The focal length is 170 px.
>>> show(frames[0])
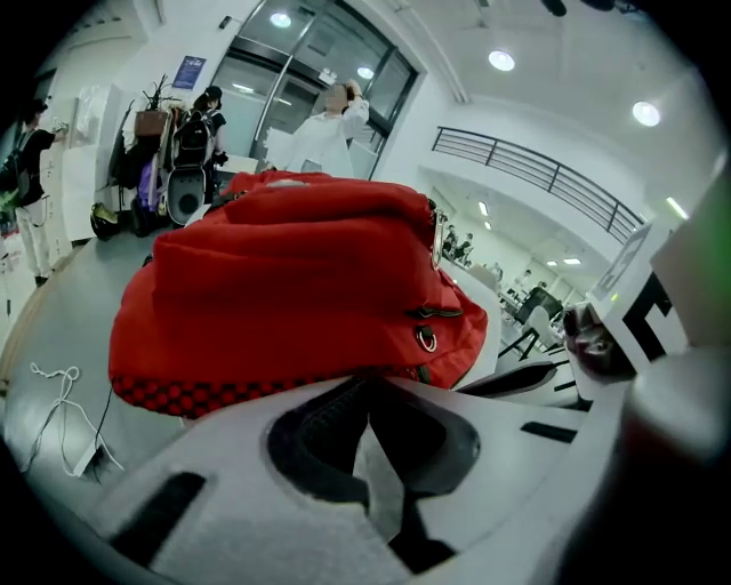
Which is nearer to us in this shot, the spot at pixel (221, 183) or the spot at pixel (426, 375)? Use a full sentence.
For the spot at pixel (221, 183) versus the spot at pixel (426, 375), closer to the camera is the spot at pixel (426, 375).
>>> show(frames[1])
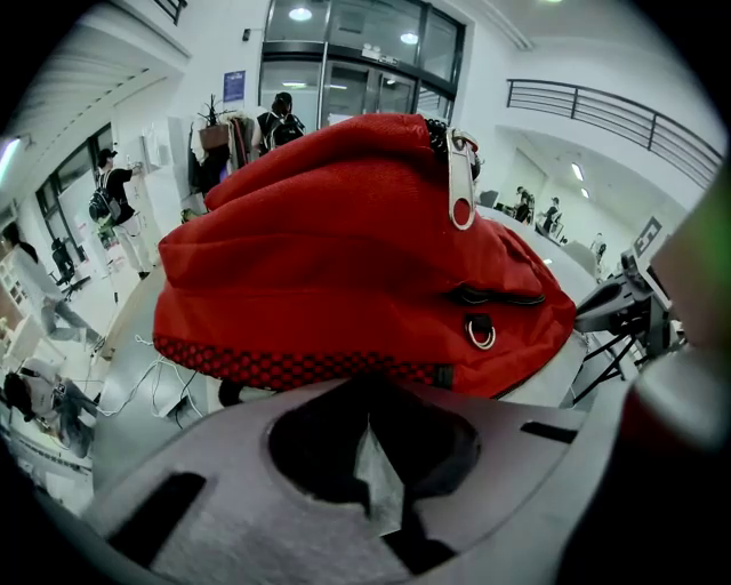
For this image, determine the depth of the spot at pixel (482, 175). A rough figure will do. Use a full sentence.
The spot at pixel (482, 175) appears at a camera distance of 3.1 metres.
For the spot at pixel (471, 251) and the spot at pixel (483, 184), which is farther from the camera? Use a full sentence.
Between the spot at pixel (471, 251) and the spot at pixel (483, 184), the greater distance from the camera belongs to the spot at pixel (483, 184).
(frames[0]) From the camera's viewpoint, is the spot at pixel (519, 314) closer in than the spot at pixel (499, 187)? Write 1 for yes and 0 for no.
1
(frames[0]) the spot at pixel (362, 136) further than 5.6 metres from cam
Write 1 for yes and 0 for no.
0
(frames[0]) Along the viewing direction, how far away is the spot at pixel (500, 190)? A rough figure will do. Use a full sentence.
From the look of it, the spot at pixel (500, 190) is 2.8 metres from the camera.
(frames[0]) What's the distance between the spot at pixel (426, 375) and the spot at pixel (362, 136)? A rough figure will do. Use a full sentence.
The spot at pixel (426, 375) and the spot at pixel (362, 136) sit about 4.3 metres from each other.
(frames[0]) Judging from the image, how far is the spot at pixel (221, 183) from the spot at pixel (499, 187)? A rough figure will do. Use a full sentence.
The distance separating the spot at pixel (221, 183) and the spot at pixel (499, 187) is roughly 4.8 metres.
